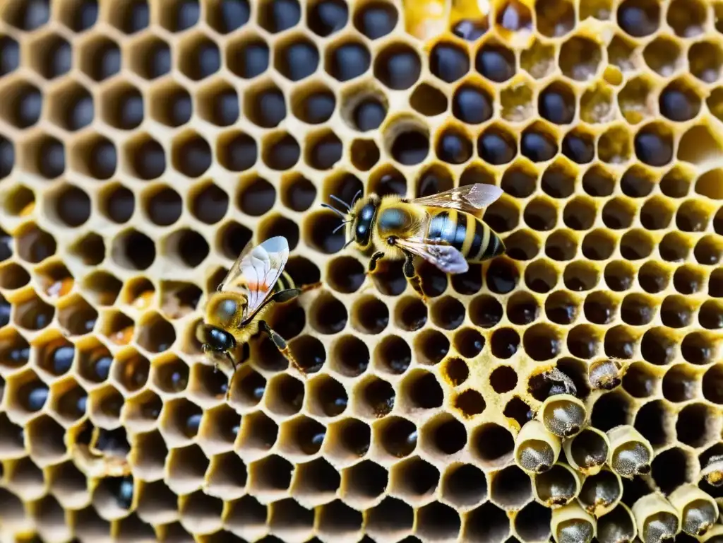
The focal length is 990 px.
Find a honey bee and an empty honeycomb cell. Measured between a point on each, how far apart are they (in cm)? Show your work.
Honey bee: at (424, 230), depth ~ 9.2 cm
Empty honeycomb cell: at (363, 483), depth ~ 10.0 cm
Difference across the image ~ 2.6 cm
Depth difference = 10.0 - 9.2 = 0.8 cm
Total distance = sqrt(difference across the image**2 + depth difference**2) = sqrt(2.6**2 + 0.8**2) = 2.7 cm
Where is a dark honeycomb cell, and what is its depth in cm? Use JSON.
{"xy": [397, 66], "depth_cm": 9.9}
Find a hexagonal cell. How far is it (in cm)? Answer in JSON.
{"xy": [45, 441], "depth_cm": 10.3}
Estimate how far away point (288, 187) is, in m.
0.100
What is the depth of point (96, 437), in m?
0.101
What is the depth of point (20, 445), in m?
0.103
